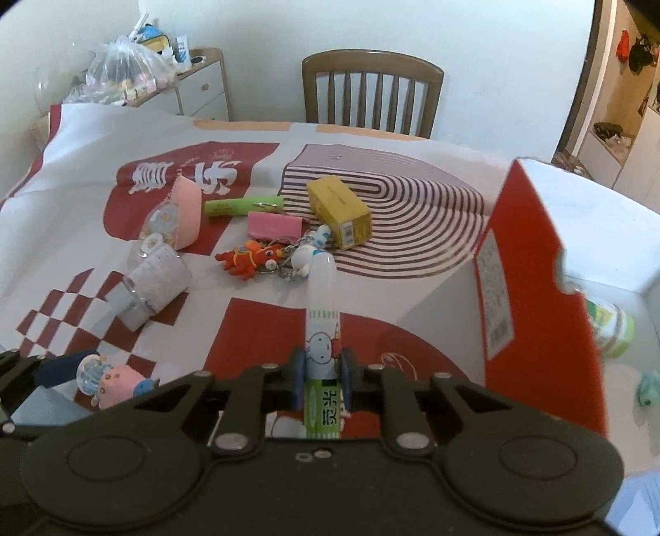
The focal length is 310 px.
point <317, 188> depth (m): 0.27
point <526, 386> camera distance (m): 0.13
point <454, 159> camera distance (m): 0.37
